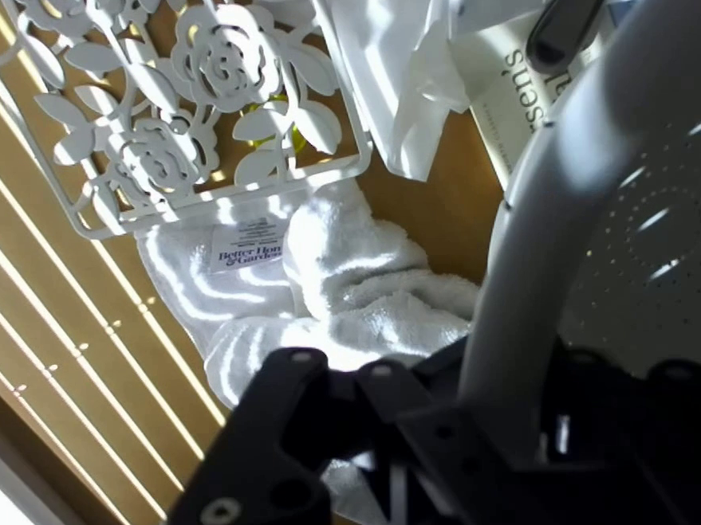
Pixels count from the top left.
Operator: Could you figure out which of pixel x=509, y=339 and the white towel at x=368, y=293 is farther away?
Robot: the white towel at x=368, y=293
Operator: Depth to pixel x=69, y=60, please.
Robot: 10.9 inches
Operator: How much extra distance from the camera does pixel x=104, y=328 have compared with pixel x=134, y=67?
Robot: 3.7 inches
